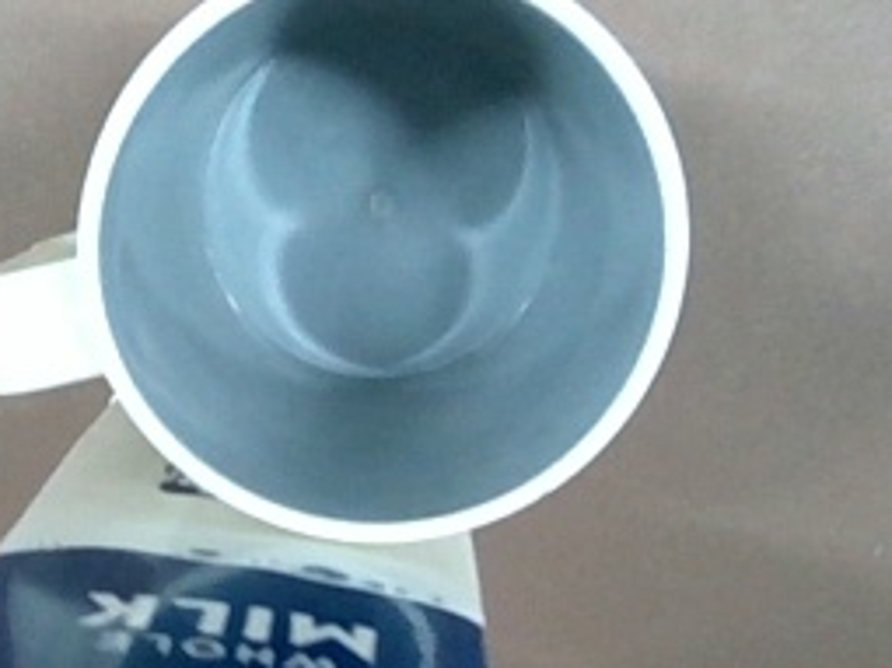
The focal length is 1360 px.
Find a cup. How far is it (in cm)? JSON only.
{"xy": [369, 274], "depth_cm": 28.0}
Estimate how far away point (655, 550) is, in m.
0.292
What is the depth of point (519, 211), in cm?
27.2
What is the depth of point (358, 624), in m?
0.165
